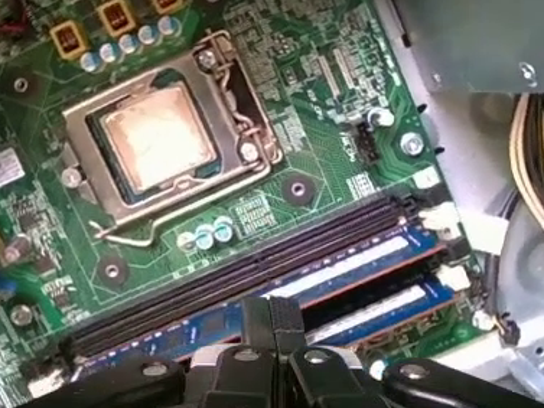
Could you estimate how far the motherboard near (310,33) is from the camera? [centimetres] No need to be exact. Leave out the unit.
20
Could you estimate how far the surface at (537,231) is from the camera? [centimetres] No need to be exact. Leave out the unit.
23
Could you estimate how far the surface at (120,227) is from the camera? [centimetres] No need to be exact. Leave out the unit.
20
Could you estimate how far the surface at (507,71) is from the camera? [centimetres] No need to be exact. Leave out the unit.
15
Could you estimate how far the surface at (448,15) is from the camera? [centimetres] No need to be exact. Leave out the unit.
17
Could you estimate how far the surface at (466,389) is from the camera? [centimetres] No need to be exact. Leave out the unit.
11
